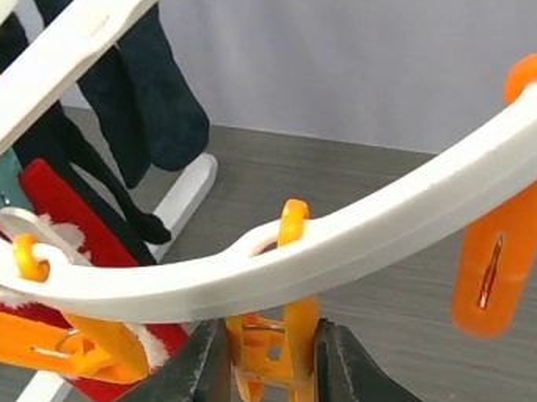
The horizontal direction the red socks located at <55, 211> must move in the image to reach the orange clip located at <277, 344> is right.
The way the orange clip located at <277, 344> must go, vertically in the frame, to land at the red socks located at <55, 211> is up.
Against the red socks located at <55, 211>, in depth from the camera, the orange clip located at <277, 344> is closer.
